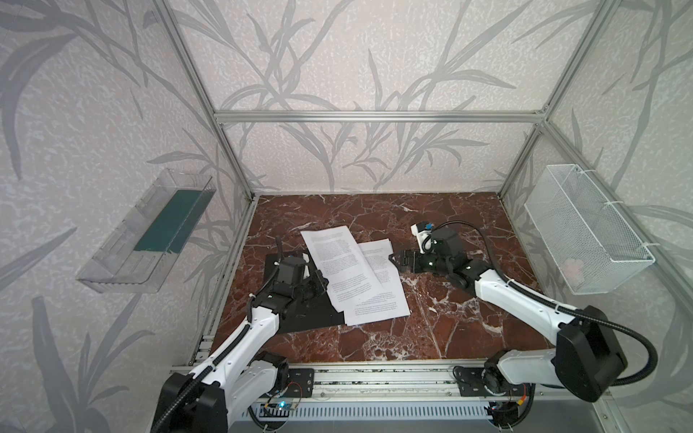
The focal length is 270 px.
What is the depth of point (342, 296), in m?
0.87
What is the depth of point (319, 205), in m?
1.20
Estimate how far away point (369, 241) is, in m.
1.08
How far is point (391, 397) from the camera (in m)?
0.74
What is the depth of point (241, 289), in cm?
93.7
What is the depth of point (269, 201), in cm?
121.3
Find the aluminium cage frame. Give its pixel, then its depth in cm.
(208, 359), 45.5 cm
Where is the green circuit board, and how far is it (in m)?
(286, 406), 0.718 m
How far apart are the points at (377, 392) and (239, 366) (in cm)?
43.5
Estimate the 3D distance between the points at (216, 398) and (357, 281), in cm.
56.8
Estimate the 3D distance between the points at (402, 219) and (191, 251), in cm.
79.3
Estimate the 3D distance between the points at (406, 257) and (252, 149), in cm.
77.8
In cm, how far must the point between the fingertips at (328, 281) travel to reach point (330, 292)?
3.8
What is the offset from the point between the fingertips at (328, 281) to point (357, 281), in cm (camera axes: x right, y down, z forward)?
9.4, 1.7, 6.9
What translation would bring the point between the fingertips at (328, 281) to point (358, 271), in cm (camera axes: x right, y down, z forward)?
9.6, -1.0, 9.8
